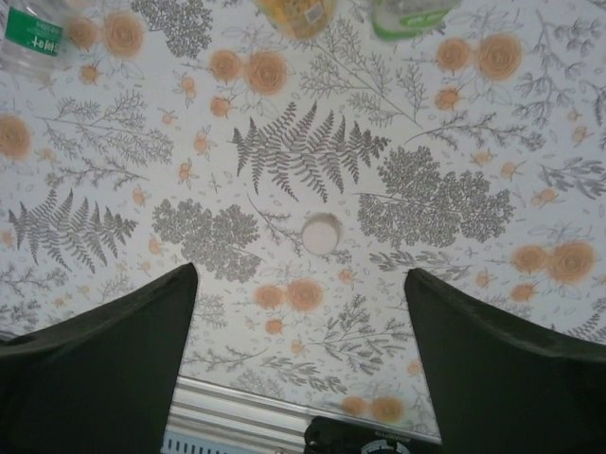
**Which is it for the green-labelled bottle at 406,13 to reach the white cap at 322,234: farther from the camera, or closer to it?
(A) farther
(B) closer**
A

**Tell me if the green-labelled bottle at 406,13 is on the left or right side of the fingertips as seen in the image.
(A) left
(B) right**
B

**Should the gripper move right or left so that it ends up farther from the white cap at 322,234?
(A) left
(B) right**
A

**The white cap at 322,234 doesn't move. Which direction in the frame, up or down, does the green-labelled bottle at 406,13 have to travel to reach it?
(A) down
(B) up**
A

